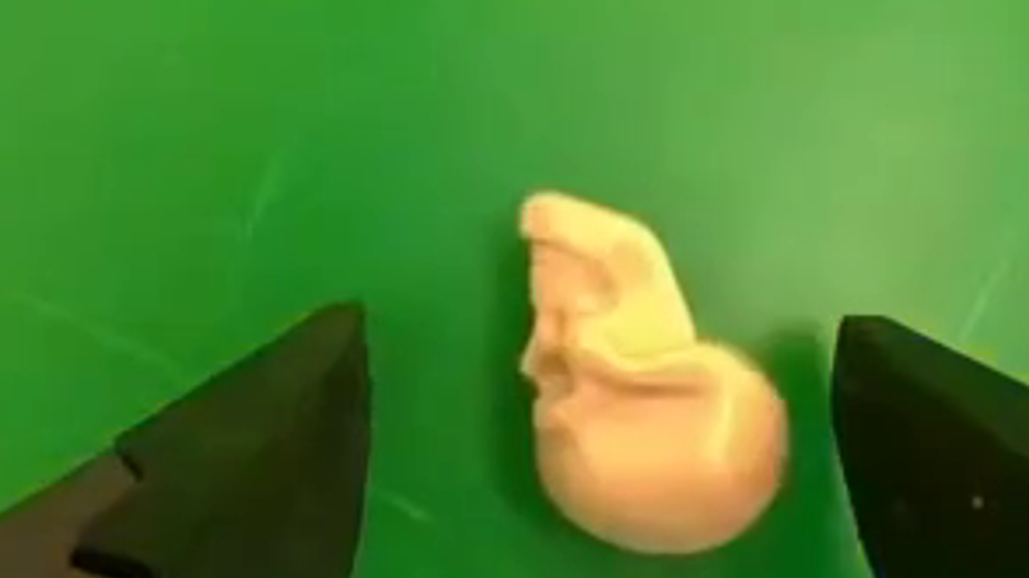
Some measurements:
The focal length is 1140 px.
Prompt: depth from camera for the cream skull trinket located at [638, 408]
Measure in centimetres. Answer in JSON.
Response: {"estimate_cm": 9.8}

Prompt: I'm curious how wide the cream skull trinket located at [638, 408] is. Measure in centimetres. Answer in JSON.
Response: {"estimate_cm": 2.2}

